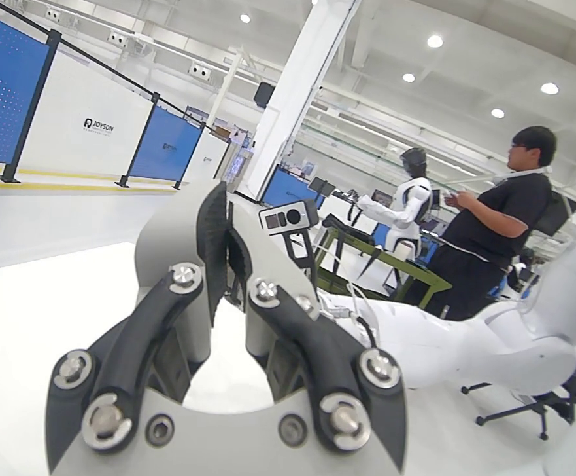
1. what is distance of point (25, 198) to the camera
186.8 cm
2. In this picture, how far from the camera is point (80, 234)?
187.8 cm
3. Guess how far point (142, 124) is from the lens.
328.1 cm
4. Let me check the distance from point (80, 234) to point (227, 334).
177.7 cm
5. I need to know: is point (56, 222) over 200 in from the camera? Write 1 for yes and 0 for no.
0
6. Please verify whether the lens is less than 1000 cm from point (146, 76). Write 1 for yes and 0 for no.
1
